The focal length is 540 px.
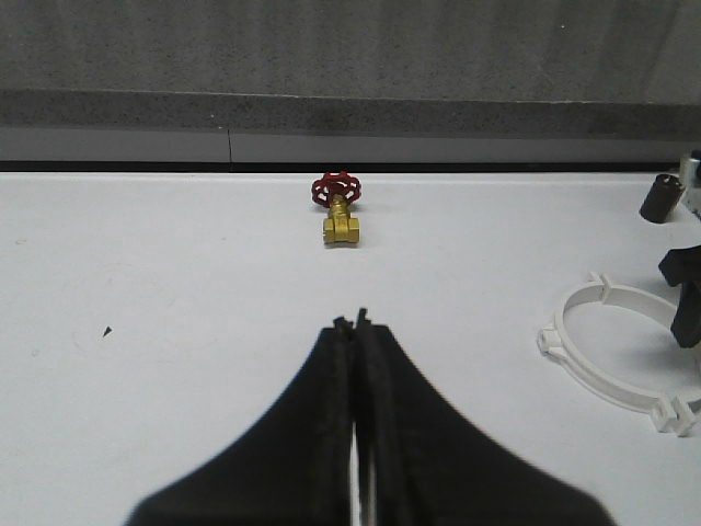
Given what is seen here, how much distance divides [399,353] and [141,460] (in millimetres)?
308

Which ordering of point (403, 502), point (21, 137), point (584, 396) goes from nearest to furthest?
point (403, 502)
point (584, 396)
point (21, 137)

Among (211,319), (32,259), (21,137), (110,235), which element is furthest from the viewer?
(21,137)

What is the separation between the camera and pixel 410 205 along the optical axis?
59.0 cm

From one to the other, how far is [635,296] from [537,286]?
0.280 feet

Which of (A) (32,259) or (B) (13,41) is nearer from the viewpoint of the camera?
(A) (32,259)

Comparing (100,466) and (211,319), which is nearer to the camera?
(100,466)

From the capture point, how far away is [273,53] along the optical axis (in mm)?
639

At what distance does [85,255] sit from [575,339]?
43.9 cm

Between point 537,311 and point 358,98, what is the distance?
0.922 ft

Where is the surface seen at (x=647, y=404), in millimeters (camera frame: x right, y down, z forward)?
(219, 123, 401)

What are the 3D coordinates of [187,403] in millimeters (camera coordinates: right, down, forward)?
(-116, 118, 385)

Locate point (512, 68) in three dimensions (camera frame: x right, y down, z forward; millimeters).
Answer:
(198, -210, 666)

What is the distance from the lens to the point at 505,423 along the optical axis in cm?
39.1

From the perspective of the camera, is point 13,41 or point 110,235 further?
point 13,41

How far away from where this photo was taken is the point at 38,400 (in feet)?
1.24

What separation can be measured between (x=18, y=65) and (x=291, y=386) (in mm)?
617

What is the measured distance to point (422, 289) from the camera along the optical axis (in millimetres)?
491

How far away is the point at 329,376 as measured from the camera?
0.10 meters

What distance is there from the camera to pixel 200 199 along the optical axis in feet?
1.88

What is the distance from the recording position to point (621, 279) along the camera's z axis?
521mm

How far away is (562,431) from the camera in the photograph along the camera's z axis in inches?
15.30

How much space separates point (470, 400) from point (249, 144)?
0.36m
